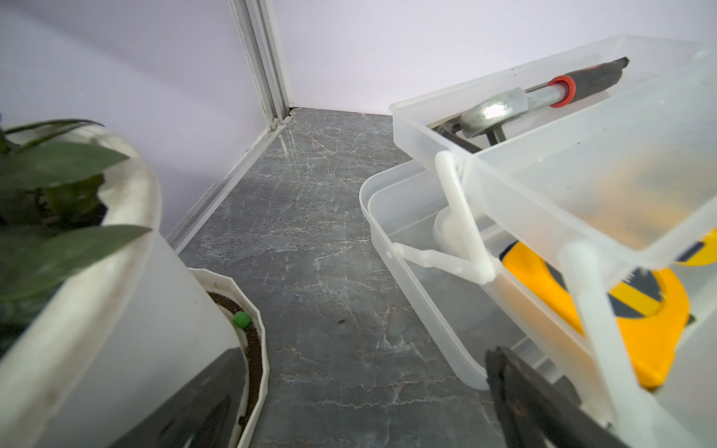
Ignoring sideways offset, the yellow tape measure at (651, 304) is ahead of the fingertips along the approach axis by 0.009 metres.
To be aimed dead at the yellow tape measure at (651, 304), I should move in my camera view up.
The lateral shift required before the jaws line up with the handle is 0.140 metres right.
In the gripper frame, the vertical correction needed to align with the handle is 0.090 metres up.
To center on the yellow tape measure at (651, 304), the arm must translate right.
Measured along the approach axis, the fingertips are short of the handle by 0.113 metres.
